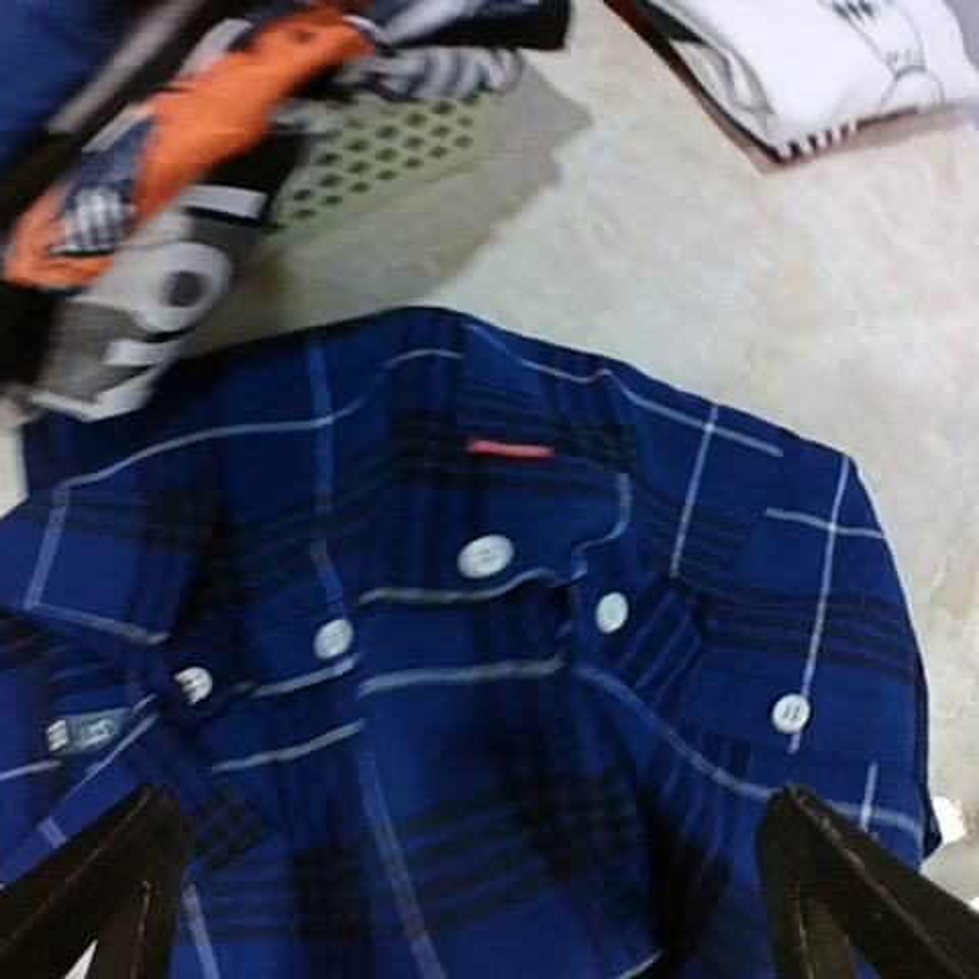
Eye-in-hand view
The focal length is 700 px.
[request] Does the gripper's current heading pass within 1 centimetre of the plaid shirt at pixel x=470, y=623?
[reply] No
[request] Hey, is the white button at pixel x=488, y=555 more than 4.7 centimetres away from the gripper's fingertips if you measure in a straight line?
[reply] Yes
